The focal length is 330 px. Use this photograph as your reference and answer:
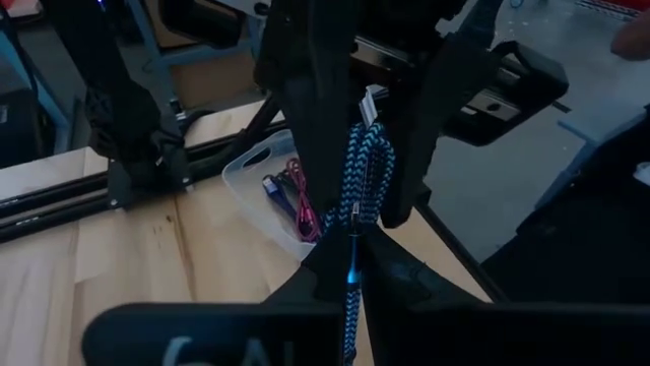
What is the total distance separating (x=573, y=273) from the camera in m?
0.670

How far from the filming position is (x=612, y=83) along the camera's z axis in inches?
98.28

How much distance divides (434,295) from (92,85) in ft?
1.541

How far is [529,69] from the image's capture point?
0.525 feet

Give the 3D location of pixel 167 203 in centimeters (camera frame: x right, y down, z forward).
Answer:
(-25.6, 2.8, 52.4)

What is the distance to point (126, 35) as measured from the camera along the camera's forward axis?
8.590 feet

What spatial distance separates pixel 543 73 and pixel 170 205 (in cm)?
51.4

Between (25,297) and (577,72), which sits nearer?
(25,297)

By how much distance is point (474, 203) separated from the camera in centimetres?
161.3

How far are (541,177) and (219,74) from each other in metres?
1.973

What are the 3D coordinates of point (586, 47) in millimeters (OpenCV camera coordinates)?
(2372, -1273, 2973)

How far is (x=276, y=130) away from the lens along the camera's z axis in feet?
1.981

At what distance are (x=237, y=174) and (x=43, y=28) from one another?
3750mm

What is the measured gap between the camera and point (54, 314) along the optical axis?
39.9cm

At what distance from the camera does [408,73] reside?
14.6cm

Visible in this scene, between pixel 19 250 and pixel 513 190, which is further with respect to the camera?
pixel 513 190

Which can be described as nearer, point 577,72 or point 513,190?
point 513,190
